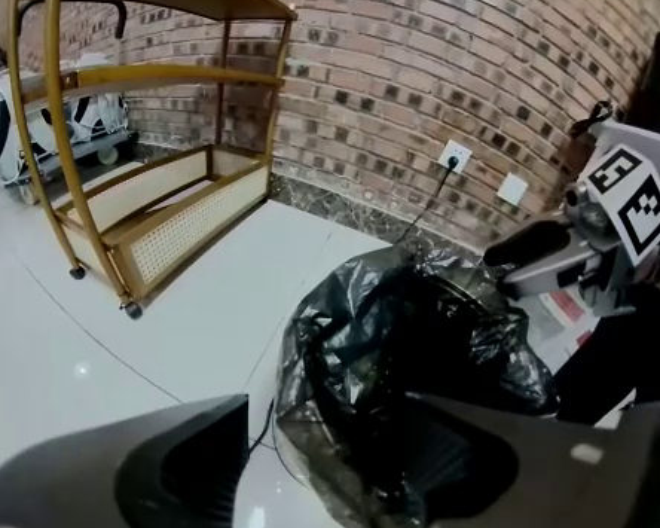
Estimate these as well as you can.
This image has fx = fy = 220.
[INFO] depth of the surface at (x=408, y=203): 81 centimeters
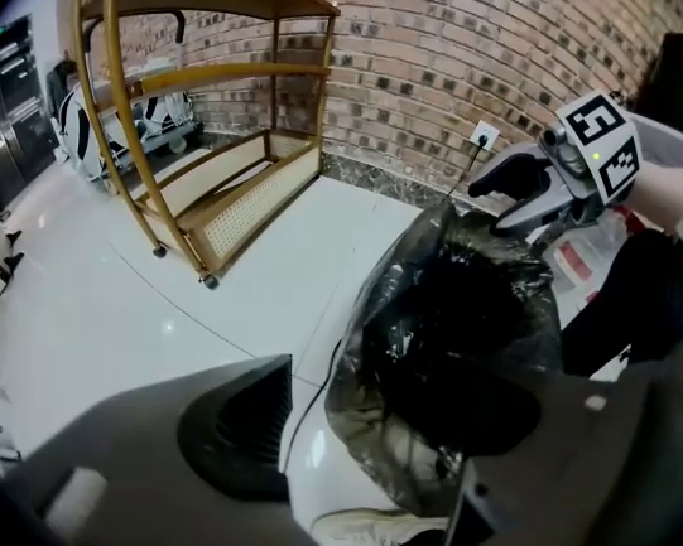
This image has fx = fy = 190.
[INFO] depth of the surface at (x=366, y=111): 59 centimeters
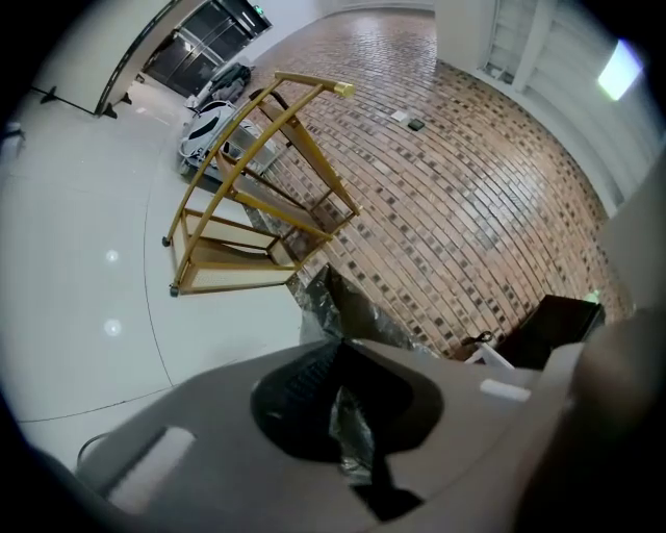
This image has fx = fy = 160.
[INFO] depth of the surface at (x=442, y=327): 73 centimeters
